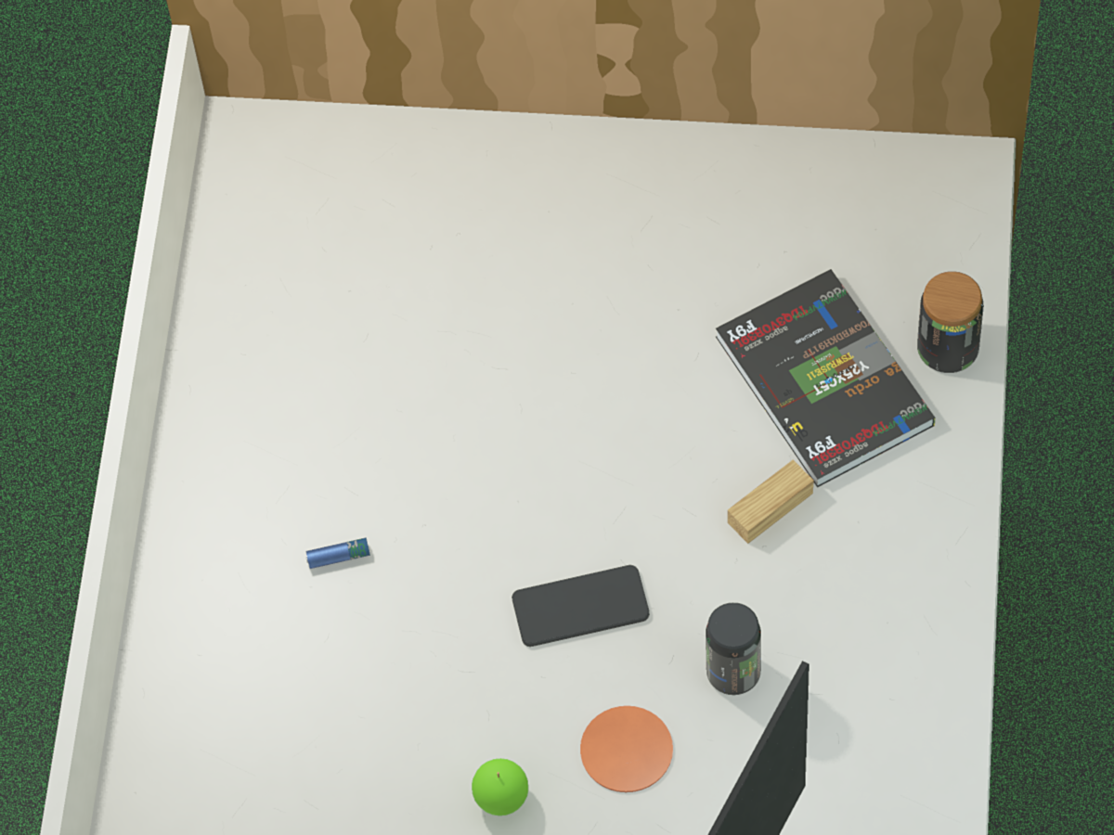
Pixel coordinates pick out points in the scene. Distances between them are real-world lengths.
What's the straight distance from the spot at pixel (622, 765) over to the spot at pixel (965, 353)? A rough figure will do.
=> Measured point to point, the spot at pixel (622, 765) and the spot at pixel (965, 353) are 0.6 metres apart.
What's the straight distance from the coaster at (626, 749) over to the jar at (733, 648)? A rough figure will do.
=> Measured point to point, the coaster at (626, 749) and the jar at (733, 648) are 0.2 metres apart.
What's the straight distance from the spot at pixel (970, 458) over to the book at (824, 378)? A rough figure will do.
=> Measured point to point, the spot at pixel (970, 458) and the book at (824, 378) are 0.2 metres apart.
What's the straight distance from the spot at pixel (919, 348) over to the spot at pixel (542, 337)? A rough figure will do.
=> Measured point to point, the spot at pixel (919, 348) and the spot at pixel (542, 337) are 0.4 metres apart.
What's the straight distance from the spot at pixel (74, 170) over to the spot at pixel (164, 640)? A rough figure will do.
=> Measured point to point, the spot at pixel (74, 170) and the spot at pixel (164, 640) are 1.5 metres apart.
